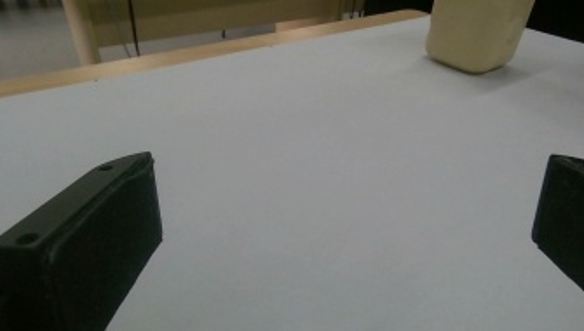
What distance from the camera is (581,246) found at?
0.081 metres

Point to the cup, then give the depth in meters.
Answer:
(485, 11), 0.370 meters

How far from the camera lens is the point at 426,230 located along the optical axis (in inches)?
8.58

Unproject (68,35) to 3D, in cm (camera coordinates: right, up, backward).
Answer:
(-148.8, 86.9, -256.6)

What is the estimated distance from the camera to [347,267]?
0.195m

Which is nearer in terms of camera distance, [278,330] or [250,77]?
[278,330]

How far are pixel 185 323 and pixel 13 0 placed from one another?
13.411 feet

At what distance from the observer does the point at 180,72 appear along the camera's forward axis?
390 mm

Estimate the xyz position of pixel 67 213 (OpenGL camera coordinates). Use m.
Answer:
(-0.040, -0.009, -0.069)

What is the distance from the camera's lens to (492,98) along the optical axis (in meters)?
0.365

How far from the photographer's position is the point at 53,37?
8.341 feet

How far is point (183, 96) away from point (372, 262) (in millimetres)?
232

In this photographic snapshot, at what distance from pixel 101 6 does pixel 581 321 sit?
1602 millimetres

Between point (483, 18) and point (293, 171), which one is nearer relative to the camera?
point (293, 171)

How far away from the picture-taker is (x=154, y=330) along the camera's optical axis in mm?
167

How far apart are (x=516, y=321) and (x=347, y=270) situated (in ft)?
0.267

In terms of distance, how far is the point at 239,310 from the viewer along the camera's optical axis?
17.4 cm

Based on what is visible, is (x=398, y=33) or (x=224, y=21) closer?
(x=398, y=33)
